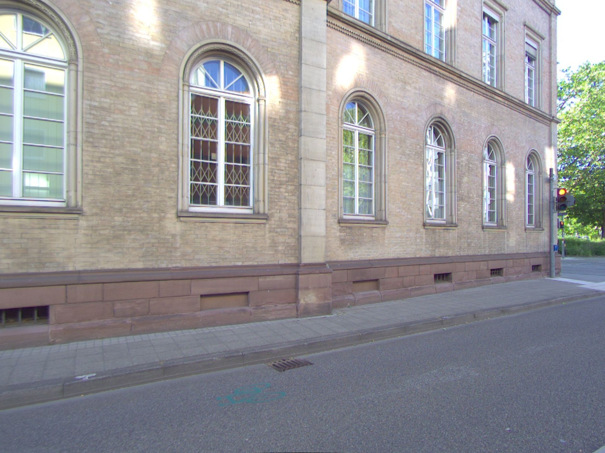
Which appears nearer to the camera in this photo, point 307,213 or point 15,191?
point 15,191

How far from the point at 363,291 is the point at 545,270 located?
9927 millimetres

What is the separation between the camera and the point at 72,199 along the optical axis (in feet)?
17.3

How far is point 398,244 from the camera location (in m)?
9.13

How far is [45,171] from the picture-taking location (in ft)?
17.5

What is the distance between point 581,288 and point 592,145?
21766 mm

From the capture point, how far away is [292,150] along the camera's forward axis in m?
6.96

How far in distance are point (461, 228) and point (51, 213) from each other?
9917mm

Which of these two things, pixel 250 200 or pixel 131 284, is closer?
pixel 131 284

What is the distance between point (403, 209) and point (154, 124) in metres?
6.05

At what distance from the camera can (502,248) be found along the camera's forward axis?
489 inches

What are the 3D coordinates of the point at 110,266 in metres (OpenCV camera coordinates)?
(-2.82, 0.56, 5.47)

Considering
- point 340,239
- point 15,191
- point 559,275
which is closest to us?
point 15,191

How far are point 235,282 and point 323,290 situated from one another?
169cm

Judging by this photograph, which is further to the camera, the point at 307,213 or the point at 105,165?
the point at 307,213

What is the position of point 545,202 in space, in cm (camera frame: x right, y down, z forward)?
(947, -90, 1456)

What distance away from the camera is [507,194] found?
1262 centimetres

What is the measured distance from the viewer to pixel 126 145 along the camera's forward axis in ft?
18.4

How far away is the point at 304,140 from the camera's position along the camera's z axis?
6.96 meters

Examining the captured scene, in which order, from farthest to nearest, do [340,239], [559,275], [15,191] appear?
[559,275]
[340,239]
[15,191]

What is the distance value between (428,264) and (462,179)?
294 centimetres

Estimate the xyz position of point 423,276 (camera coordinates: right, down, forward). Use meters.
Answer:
(3.10, 1.23, 9.54)

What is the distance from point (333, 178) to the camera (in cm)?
782
